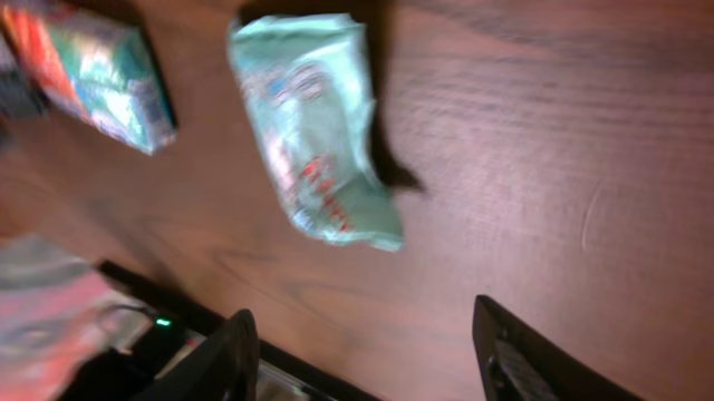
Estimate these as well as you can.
What two moves in the plane perpendicular to the gripper's axis would put the TCP in line with the mint-green packet near x=296, y=56 (millimeters)?
Answer: 22 mm to the left, 64 mm up
Compute the distance along the gripper's forward axis from the finger tips to the mint-green packet near x=296, y=56. [millimeters]
Answer: 70 mm
